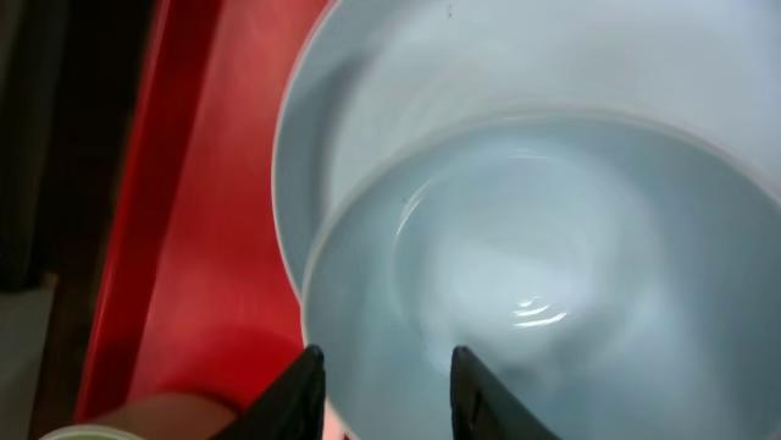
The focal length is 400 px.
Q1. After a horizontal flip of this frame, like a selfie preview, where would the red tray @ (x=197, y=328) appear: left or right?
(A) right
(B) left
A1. A

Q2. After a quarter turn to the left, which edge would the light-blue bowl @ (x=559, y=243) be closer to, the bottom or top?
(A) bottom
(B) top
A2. B

